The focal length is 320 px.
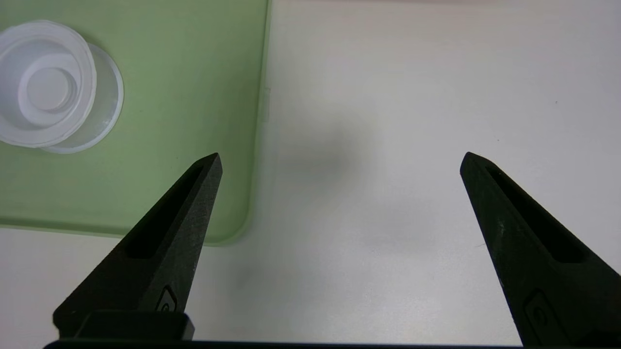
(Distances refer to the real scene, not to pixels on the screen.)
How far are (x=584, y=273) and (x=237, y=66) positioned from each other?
278 millimetres

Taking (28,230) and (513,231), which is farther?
(28,230)

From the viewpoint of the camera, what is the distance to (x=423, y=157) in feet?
0.880

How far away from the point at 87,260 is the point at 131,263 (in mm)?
263

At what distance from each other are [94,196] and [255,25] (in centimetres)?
21.1

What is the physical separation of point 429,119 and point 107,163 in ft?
0.943

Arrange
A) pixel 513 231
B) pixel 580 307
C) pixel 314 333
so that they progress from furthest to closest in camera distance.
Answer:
pixel 314 333, pixel 513 231, pixel 580 307

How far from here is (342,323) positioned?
0.846 feet

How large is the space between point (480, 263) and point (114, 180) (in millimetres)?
323

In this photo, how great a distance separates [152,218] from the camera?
8.3 centimetres

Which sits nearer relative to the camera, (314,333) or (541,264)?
(541,264)

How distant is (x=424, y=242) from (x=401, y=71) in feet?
0.486

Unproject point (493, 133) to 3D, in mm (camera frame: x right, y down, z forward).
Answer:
(154, -37, 267)

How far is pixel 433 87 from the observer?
27.4 cm

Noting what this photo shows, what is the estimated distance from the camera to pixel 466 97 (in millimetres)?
271

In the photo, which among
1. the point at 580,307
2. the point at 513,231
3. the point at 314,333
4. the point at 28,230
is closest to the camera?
the point at 580,307

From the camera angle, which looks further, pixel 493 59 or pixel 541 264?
pixel 493 59

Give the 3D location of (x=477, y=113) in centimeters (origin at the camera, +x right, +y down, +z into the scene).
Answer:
(14.1, -5.4, 27.0)

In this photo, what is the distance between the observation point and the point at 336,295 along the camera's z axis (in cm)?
26.0

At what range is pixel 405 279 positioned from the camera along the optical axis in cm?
25.9

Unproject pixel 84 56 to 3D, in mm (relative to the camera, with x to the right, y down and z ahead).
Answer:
(-187, -98, 255)

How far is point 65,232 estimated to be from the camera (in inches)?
10.86

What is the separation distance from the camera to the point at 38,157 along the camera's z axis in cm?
28.4
